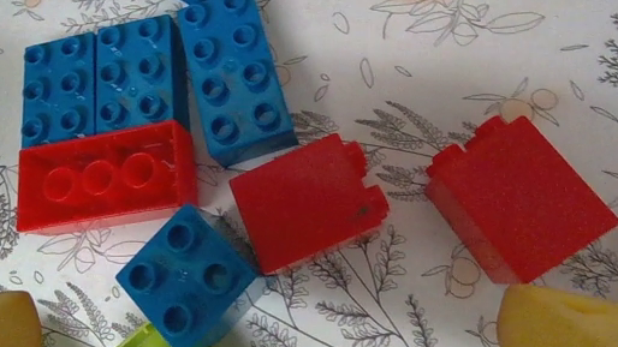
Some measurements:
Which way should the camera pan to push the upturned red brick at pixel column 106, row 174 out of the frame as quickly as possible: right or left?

right

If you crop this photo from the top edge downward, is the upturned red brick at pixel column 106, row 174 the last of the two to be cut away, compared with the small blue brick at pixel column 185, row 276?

no

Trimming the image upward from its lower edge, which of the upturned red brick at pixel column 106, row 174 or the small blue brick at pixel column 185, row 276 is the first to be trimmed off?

the small blue brick

